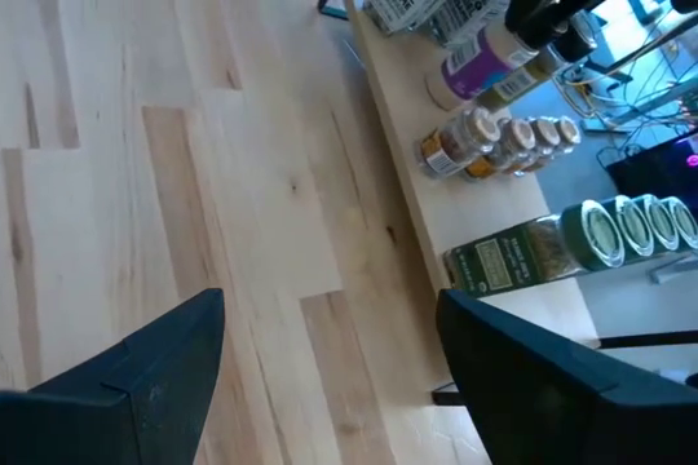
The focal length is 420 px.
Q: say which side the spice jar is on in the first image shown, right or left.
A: right
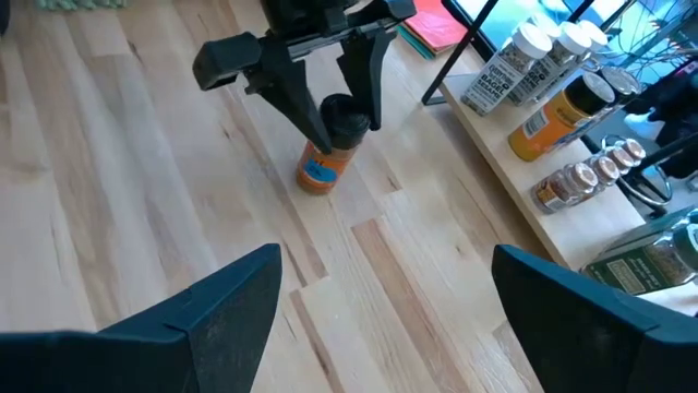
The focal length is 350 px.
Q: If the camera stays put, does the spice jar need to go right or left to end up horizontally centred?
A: left
